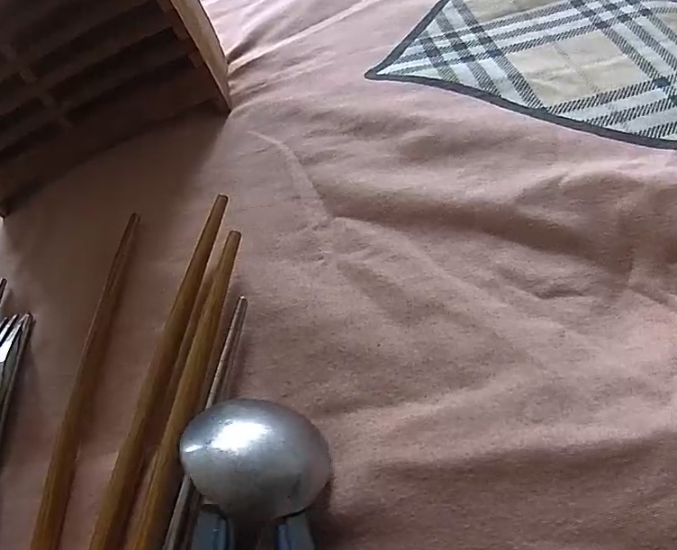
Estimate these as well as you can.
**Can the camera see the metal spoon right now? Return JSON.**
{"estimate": true}

